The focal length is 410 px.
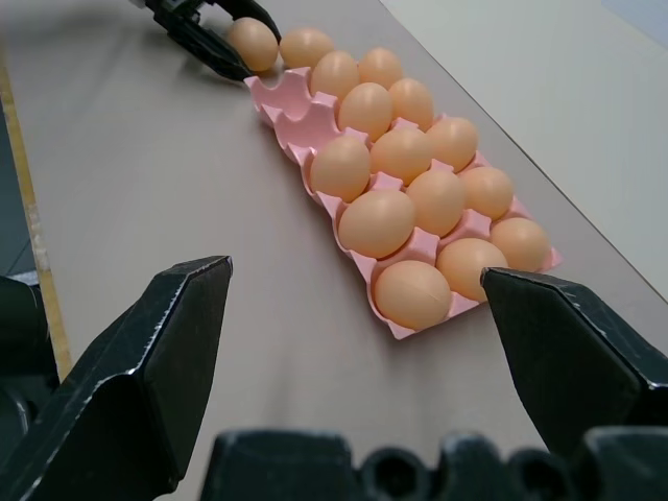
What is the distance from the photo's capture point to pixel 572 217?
1.074 feet

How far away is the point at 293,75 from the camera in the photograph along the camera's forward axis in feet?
1.071

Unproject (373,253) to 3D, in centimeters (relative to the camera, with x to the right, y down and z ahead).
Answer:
(2.5, 0.2, 23.7)

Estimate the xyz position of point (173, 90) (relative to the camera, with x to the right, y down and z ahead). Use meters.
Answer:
(-0.129, -0.133, 0.340)

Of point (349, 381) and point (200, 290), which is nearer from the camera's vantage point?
point (200, 290)

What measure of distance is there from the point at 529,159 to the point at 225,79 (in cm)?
27.8

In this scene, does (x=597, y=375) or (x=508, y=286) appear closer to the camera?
(x=597, y=375)

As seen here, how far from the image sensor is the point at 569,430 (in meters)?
0.070

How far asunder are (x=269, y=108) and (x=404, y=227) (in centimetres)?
13.8

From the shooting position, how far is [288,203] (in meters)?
0.290

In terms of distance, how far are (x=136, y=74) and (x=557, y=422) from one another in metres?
0.382

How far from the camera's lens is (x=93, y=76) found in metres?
0.333

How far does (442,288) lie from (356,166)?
9.4cm

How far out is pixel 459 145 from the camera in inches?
11.63

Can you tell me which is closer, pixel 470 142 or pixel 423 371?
pixel 423 371

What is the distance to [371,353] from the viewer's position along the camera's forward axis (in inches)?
9.12

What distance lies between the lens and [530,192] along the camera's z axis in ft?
1.107

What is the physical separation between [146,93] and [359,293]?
9.42 inches

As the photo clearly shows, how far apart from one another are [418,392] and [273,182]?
0.173 meters

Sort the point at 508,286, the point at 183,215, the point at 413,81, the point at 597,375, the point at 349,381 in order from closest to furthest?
the point at 597,375, the point at 508,286, the point at 349,381, the point at 183,215, the point at 413,81

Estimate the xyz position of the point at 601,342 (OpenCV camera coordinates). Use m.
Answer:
(0.042, 0.014, 0.063)

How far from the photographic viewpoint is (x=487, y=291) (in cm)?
10.2

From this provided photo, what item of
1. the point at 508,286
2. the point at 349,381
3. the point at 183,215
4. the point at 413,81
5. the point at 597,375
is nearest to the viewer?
the point at 597,375
